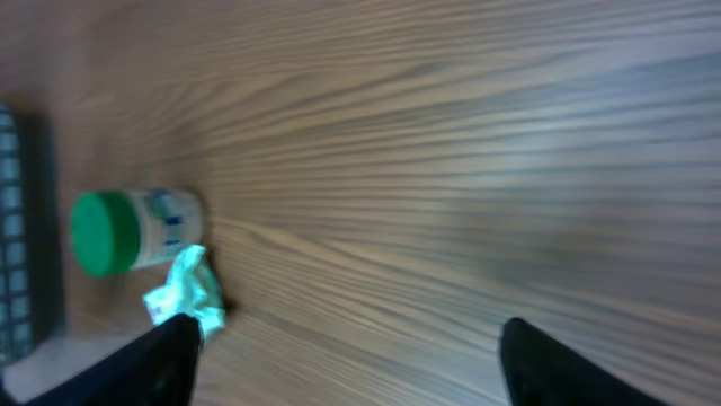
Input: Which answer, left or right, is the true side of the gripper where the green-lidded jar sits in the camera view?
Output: left
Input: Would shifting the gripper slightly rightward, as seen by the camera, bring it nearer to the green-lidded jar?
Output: no
